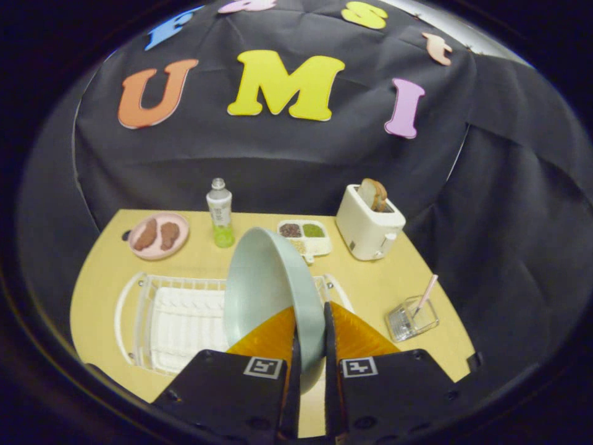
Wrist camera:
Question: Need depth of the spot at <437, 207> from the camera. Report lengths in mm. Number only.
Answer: 874

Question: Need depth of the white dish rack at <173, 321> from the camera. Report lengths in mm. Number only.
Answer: 310

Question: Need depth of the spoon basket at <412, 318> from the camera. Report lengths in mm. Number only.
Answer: 309

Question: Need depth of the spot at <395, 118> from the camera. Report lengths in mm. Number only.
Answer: 587

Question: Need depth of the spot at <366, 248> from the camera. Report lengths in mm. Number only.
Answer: 534

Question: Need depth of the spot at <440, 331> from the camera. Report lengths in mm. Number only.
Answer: 344

